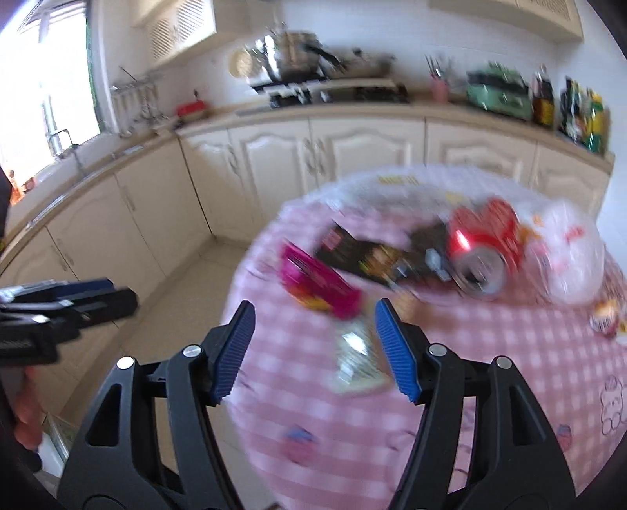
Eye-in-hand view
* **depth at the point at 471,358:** 13.8 cm
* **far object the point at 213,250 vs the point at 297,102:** the point at 213,250
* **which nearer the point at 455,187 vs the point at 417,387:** the point at 417,387
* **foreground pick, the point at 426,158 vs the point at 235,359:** the point at 235,359
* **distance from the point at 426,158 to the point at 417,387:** 78.8 cm
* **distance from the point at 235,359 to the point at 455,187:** 38.8 cm
